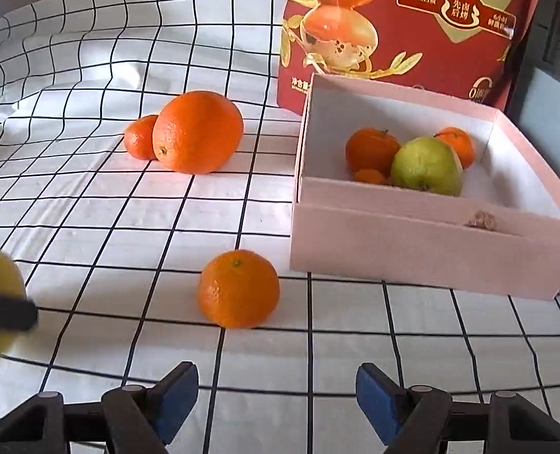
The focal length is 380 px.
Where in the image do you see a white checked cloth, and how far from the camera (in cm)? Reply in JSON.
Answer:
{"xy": [76, 200], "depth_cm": 29.6}

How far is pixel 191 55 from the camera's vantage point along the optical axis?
422mm

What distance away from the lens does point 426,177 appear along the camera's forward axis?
26.4 cm

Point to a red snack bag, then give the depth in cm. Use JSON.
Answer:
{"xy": [416, 10], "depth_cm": 30.8}

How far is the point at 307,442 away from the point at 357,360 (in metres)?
0.06

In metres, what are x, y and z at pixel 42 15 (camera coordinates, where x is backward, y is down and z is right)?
(-0.411, -0.318, -0.333)

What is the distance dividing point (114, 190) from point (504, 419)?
12.50 inches

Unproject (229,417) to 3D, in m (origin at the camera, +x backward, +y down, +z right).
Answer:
(-0.165, 0.090, -0.024)

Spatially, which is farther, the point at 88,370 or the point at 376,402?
the point at 88,370

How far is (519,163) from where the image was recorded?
301 mm

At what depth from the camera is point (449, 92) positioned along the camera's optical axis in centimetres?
34.6

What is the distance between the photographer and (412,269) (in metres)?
0.23

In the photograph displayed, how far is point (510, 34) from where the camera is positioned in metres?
0.29

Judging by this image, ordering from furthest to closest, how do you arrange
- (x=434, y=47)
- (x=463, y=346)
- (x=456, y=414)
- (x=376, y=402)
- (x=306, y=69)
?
1. (x=306, y=69)
2. (x=434, y=47)
3. (x=463, y=346)
4. (x=376, y=402)
5. (x=456, y=414)

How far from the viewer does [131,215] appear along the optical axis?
281 millimetres

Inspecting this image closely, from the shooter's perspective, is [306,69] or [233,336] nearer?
[233,336]

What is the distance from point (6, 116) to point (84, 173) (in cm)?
22.4

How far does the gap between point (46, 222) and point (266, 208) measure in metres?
0.18

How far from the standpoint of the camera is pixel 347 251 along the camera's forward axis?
0.23m
